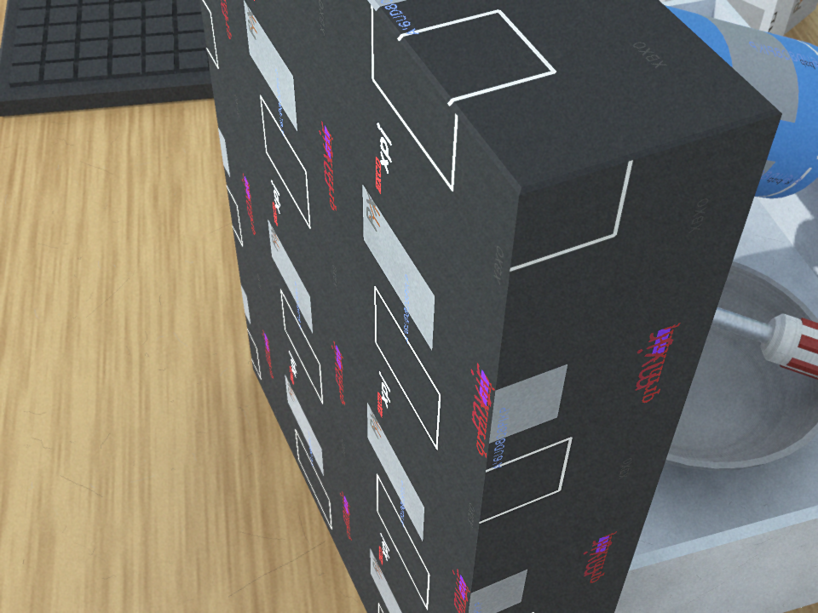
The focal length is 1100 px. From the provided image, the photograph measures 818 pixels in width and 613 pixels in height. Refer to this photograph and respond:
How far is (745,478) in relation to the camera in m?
0.466

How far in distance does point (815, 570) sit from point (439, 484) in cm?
20.2

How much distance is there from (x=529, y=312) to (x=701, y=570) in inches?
8.23

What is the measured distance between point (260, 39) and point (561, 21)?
0.387ft

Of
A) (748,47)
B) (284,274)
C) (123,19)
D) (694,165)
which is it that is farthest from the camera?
(123,19)

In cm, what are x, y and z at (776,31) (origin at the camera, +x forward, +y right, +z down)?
(67.7, 22.7, -17.0)

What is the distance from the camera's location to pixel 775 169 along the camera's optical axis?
47.5 cm

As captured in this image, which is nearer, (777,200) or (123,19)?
(777,200)

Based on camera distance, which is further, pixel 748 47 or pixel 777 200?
pixel 777 200

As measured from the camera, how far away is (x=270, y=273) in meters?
0.393

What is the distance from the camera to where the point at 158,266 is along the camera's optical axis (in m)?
0.548

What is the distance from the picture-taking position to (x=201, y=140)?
0.614m

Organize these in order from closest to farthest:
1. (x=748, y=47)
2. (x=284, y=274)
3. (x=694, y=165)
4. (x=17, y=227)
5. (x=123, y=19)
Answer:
(x=694, y=165) < (x=284, y=274) < (x=748, y=47) < (x=17, y=227) < (x=123, y=19)

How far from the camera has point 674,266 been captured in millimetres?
212

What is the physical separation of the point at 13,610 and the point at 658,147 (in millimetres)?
341

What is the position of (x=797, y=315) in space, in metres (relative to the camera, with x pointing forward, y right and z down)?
(0.494, 0.175, 0.004)

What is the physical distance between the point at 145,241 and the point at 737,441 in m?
0.304

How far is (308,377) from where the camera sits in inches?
15.29

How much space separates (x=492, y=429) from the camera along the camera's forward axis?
225 mm

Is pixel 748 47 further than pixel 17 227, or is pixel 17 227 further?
pixel 17 227

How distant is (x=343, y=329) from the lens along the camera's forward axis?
316 mm

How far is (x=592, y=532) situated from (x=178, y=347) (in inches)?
11.02

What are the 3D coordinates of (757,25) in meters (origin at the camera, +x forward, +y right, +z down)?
(0.667, 0.212, -0.171)
